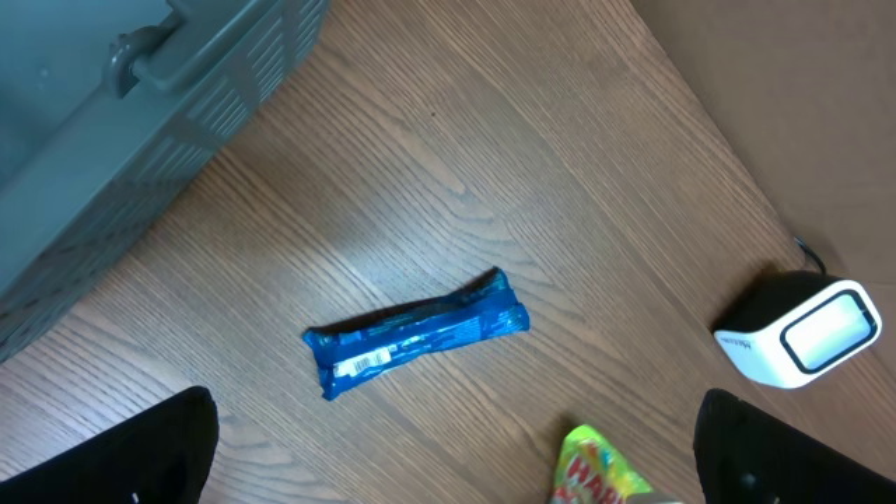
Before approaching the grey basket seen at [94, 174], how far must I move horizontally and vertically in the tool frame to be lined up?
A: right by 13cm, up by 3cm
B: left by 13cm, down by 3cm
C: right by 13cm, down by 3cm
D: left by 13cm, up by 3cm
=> D
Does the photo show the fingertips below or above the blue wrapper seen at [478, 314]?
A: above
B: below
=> B
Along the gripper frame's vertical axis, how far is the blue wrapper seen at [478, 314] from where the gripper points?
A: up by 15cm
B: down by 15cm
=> B
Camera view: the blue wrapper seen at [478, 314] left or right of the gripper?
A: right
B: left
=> A
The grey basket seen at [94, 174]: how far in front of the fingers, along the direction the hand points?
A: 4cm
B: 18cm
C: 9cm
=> C
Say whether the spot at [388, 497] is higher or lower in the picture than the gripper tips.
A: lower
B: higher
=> A
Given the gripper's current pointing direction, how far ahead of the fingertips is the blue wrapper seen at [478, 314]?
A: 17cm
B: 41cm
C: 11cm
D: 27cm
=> D
